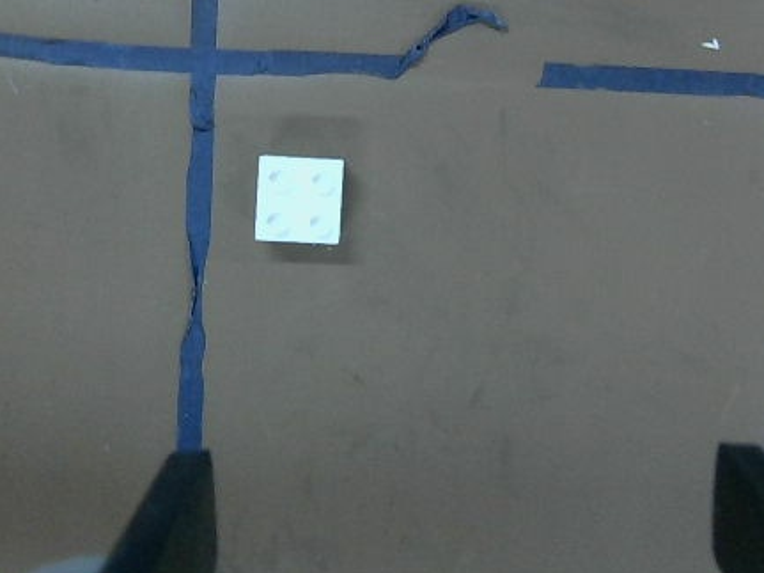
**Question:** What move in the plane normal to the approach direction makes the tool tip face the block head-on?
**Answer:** left 2.0 inches, up 1.3 inches

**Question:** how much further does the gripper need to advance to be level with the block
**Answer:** approx. 6.1 inches

